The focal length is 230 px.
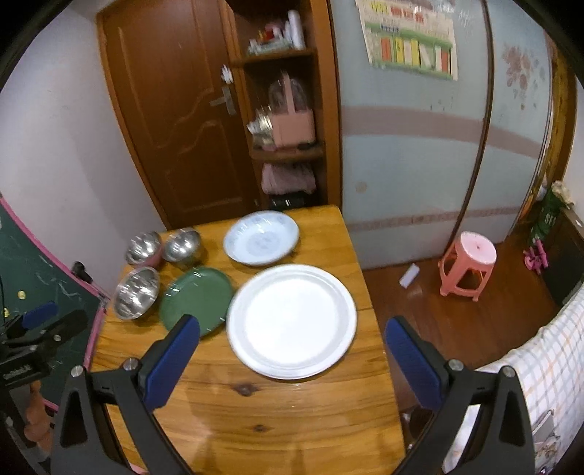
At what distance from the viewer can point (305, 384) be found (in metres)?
0.310

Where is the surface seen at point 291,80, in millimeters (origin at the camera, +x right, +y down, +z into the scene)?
(-5, -654, 671)

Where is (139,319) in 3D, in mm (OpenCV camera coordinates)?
(-365, 162, 421)

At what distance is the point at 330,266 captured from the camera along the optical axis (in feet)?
1.545

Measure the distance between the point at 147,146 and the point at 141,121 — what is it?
0.647 ft

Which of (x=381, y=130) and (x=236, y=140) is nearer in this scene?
(x=381, y=130)

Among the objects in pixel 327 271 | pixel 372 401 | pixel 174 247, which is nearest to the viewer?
pixel 372 401

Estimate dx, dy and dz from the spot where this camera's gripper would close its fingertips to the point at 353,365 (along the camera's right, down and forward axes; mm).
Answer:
(97, 149, 190)

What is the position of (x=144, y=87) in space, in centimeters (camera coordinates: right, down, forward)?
(-94.2, -104.3, 88.6)

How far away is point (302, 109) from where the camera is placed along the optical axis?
0.768 meters

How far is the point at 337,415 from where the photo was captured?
26.7cm

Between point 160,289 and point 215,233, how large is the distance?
0.222m

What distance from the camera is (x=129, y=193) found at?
1200mm

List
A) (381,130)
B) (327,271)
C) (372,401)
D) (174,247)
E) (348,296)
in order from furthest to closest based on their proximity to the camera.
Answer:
(381,130) → (174,247) → (327,271) → (348,296) → (372,401)

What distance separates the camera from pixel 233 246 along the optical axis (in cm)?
52.8

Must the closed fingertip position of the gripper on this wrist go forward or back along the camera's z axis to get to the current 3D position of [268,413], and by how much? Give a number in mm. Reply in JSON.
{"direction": "forward", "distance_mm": 151}

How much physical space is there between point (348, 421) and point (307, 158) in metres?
0.840

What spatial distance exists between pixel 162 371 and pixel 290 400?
0.957 feet

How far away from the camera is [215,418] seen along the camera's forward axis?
27.5 cm

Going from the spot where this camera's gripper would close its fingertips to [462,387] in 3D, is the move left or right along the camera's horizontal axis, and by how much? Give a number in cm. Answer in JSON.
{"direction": "right", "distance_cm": 6.0}

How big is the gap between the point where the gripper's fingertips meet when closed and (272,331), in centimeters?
27.6

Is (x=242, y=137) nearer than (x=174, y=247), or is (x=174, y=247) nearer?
(x=174, y=247)

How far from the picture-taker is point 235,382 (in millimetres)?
320

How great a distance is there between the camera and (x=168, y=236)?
0.629 m

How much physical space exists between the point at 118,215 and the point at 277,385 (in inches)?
55.42

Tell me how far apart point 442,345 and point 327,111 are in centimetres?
116.0

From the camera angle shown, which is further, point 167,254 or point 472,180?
point 472,180
